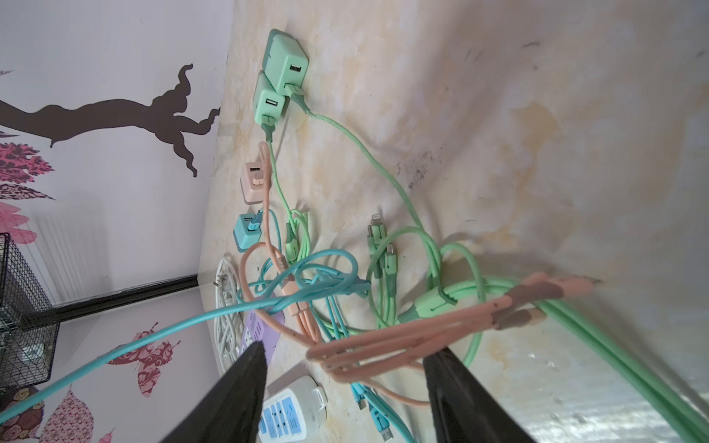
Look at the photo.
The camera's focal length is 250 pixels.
Prompt: From the wrist camera's view, if the gripper slides left, is it moving toward or away from the white power strip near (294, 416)?
Response: toward

Prompt: For the white power strip to switch to the other side of the gripper, must it move left or right in the camera's view?
Response: right

